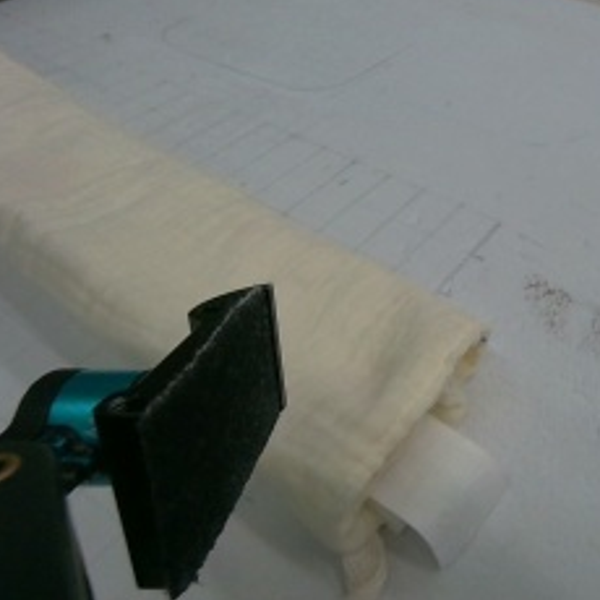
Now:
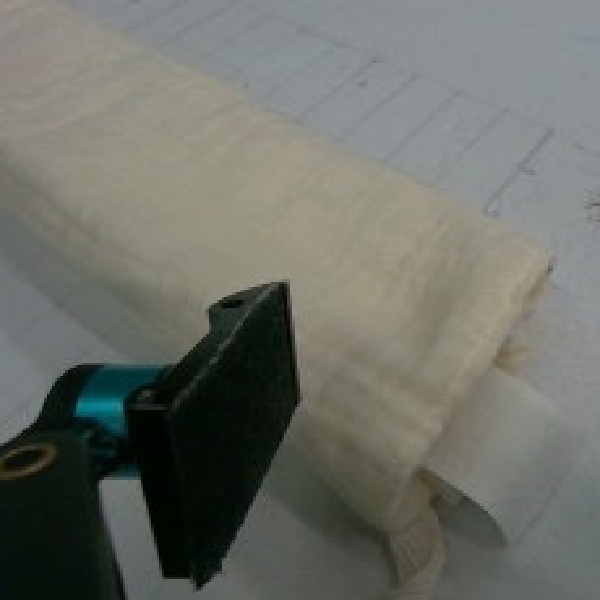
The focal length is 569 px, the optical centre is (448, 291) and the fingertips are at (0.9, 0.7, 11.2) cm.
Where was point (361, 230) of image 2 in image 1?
[331, 307]
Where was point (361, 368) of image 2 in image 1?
[323, 415]
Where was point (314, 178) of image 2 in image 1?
[295, 263]
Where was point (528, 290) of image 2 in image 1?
[460, 356]
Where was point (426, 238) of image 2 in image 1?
[383, 313]
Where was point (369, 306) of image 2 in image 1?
[332, 368]
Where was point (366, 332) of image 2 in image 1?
[329, 388]
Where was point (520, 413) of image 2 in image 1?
[453, 456]
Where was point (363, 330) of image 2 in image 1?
[327, 386]
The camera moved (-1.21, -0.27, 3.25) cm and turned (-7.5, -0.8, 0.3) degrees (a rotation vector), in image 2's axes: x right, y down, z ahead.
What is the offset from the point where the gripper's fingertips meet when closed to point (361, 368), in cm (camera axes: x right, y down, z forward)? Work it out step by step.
In image 1: (323, 415)
Lens distortion: small
Without the rotation = (323, 415) rotated by (7.5, 0.8, -0.3) degrees = (334, 339)
Disparity in y = 339 − 368 = -29 px
Pixels from centre = 339 − 291 = 48 px
Depth = (focal length × move down − pixels from centre × move ahead) ÷ disparity = (569 × (-0.27) − 48 × 3.25) ÷ (-29) = (-153.63 − 156) ÷ (-29) = -309.63 ÷ (-29) = 10.7 cm
Right of the camera = (x − centre x) × depth ÷ focal length = (361 − 448) × 10.7 ÷ 569 = -1.6 cm
Down from the camera = (y − centre y) × depth ÷ focal length = (368 − 291) × 10.7 ÷ 569 = 1.4 cm
Offset = (right, down, depth) − fingertips = (-1.6, 1.4, 10.7) − (0.9, 0.7, 11.2) = (-2.5, 0.7, -0.5) cm
Between the fingers? maybe
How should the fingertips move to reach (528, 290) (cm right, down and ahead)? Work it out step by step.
In image 1: (460, 356)
Lens distortion: small
Without the rotation = (460, 356) rotated by (7.5, 0.8, -0.3) degrees = (468, 281)
Disparity in x = 468 − 528 = -60 px
Pixels from centre = 468 − 448 = 20 px
Depth = (focal length × move right − pixels from centre × move ahead) ÷ disparity = (569 × (-1.21) − 20 × 3.25) ÷ (-60) = (-688.49 − 65) ÷ (-60) = -753.49 ÷ (-60) = 12.6 cm
Right of the camera = (x − centre x) × depth ÷ focal length = (528 − 448) × 12.6 ÷ 569 = 1.8 cm
Down from the camera = (y − centre y) × depth ÷ focal length = (290 − 291) × 12.6 ÷ 569 = 0.0 cm
Offset = (right, down, depth) − fingertips = (1.8, 0.0, 12.6) − (0.9, 0.7, 11.2) = (0.9, -0.7, 1.4) cm
Between the fingers? maybe
